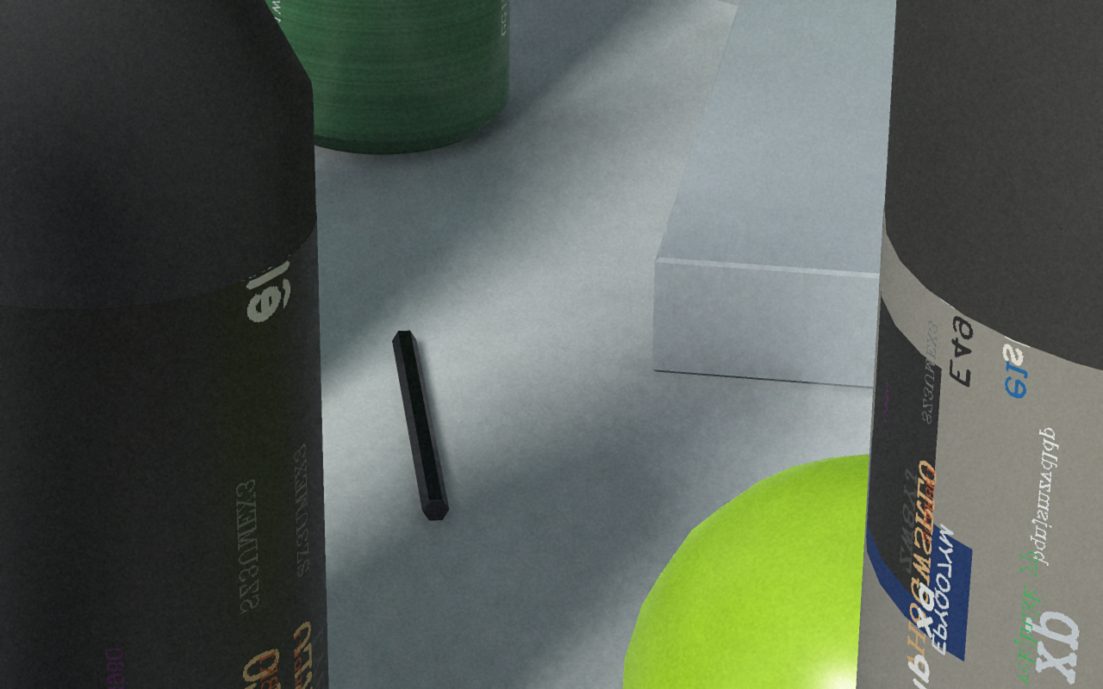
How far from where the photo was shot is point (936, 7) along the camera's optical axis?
13.31 inches

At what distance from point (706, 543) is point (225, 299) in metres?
0.084

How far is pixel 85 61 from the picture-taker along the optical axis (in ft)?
1.416

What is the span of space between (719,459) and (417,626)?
8.9 centimetres

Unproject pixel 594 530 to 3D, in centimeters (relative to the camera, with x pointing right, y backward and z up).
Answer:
(0.8, -62.1, -3.6)

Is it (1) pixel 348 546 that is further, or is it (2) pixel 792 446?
(2) pixel 792 446

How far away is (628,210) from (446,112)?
56 mm

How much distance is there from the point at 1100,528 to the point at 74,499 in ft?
0.555

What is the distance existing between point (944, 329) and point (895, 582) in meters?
0.036

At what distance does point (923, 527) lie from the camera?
36.0 centimetres

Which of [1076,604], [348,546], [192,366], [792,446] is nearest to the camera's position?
[1076,604]

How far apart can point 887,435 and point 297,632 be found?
0.467ft

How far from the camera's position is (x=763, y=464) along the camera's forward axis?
0.646m

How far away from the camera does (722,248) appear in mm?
677

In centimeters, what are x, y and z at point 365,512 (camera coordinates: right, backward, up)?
(-3.6, -62.7, -3.3)

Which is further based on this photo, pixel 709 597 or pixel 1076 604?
pixel 709 597

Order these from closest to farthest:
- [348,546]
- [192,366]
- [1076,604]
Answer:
[1076,604], [192,366], [348,546]

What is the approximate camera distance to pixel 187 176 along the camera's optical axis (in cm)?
43.6

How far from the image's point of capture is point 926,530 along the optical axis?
0.359 m

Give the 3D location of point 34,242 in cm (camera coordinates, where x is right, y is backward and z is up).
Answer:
(-7.0, -43.5, 1.4)

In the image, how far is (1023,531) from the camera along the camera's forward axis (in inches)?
13.60

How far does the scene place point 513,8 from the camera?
0.893 meters

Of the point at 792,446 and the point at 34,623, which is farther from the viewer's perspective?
the point at 792,446
